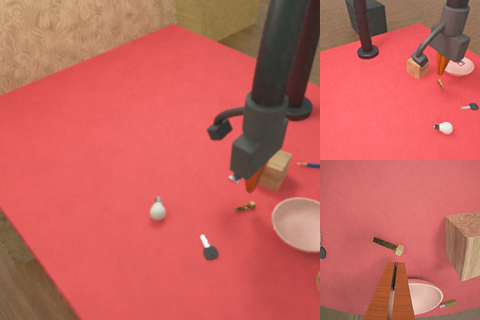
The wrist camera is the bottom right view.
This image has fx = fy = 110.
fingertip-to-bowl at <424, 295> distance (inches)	5
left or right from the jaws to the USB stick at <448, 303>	right
